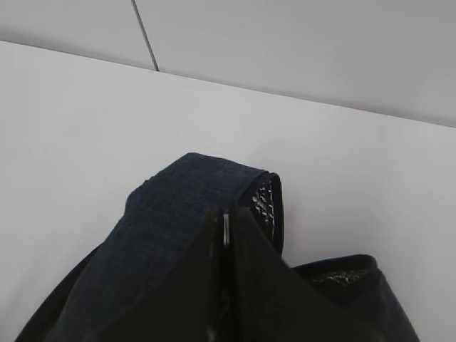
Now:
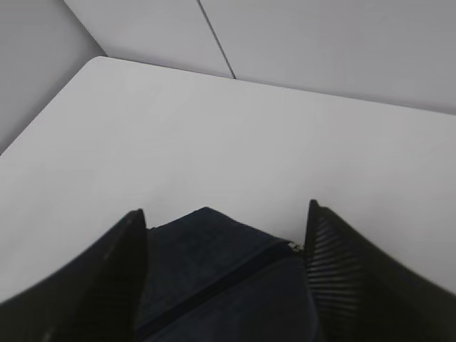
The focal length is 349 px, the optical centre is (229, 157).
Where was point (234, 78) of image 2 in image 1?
[157, 69]
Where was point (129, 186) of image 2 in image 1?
[31, 194]
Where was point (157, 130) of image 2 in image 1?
[63, 124]
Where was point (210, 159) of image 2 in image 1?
[139, 157]
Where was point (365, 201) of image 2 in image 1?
[315, 193]
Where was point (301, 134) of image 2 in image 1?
[240, 127]
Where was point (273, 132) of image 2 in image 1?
[210, 126]
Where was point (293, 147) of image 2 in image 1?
[234, 141]
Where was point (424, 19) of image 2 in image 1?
[370, 13]
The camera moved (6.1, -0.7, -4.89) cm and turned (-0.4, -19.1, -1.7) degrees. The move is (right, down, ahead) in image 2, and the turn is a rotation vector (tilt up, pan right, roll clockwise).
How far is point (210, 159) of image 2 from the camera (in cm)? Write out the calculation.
Same point in image 1: (139, 157)
Lens distortion: small
Corrected for the turn = (139, 157) rotated by (0.4, 19.1, 1.7) degrees = (257, 154)
Parallax in x = 257 - 210 = 47 px
Pixels from centre = 257 - 229 = 28 px
Depth = (focal length * move right - pixels from centre * move ahead) / parallax = (349 * 6.1 - 28 * (-4.89)) / 47 = (2128.9 - (-136.92)) / 47 = 2265.82 / 47 = 48.2 cm
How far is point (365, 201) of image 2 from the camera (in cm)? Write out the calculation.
Same point in image 1: (315, 193)
Lens distortion: small
Corrected for the turn = (315, 193) rotated by (0.4, 19.1, 1.7) degrees = (454, 201)
Parallax in x = 454 - 365 = 89 px
Pixels from centre = 454 - 229 = 225 px
Depth = (focal length * move right - pixels from centre * move ahead) / parallax = (349 * 6.1 - 225 * (-4.89)) / 89 = (2128.9 - (-1100.25)) / 89 = 3229.15 / 89 = 36.3 cm
